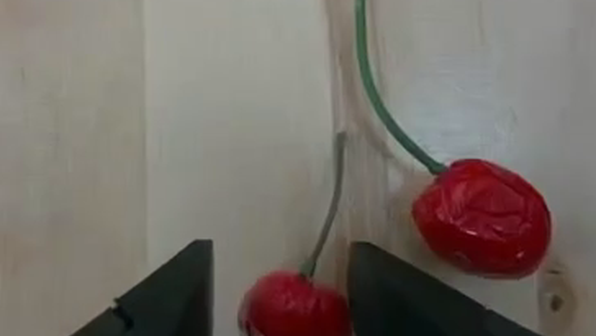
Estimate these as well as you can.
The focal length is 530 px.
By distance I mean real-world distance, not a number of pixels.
The Euclidean distance from pixel column 195, row 102 to pixel column 23, row 218 measures 2 inches.
The Euclidean distance from pixel column 225, row 253 to pixel column 63, row 33 measures 3 inches.
The Euclidean distance from pixel column 131, row 169 to pixel column 578, row 325 measures 4 inches.
The photo places pixel column 195, row 102 at a depth of 5 inches.
Pixel column 63, row 33 lies at roughly 5 inches from the camera.
The distance from the camera to pixel column 225, row 253 is 5 inches.
